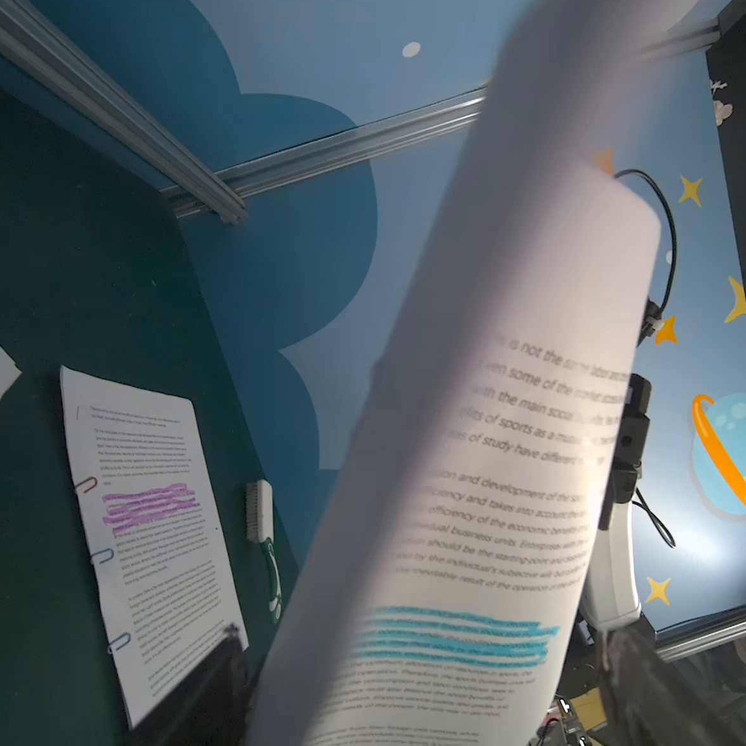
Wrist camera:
Prompt: How far forward is the purple-banded document located at column 157, row 531, measured from the fingertips along where the gripper points? A rough figure will do. Use a full sentence.
Response: Along where the gripper points, the separation between its tips and the purple-banded document located at column 157, row 531 is 253 mm.

Prompt: how much do we shift the wrist sideways to center the fingers on the purple-banded document located at column 157, row 531
A rough figure will do. Use a full sentence.
Response: The side-to-side move that centers the gripper on the purple-banded document located at column 157, row 531 is 263 mm to the left.

